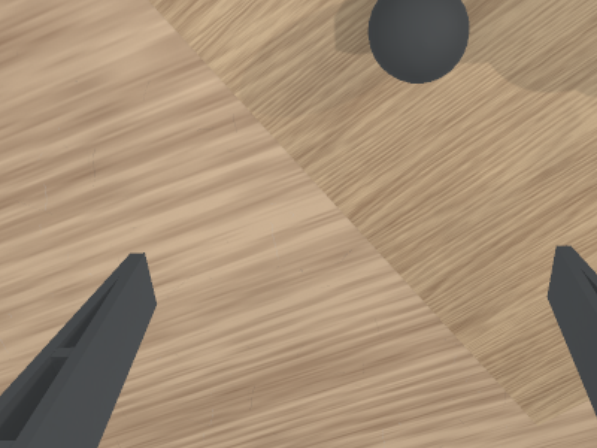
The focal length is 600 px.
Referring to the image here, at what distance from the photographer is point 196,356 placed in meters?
0.355

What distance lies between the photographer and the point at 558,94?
0.264 metres

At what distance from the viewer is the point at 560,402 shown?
36.3 cm

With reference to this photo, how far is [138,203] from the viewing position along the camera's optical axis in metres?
0.305

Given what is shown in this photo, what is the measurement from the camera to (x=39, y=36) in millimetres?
267

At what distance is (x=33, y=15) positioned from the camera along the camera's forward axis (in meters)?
0.262

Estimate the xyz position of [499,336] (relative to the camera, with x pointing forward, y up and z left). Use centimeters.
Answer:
(33.8, -6.6, -11.7)

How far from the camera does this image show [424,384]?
360 millimetres

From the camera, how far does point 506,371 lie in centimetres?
35.2
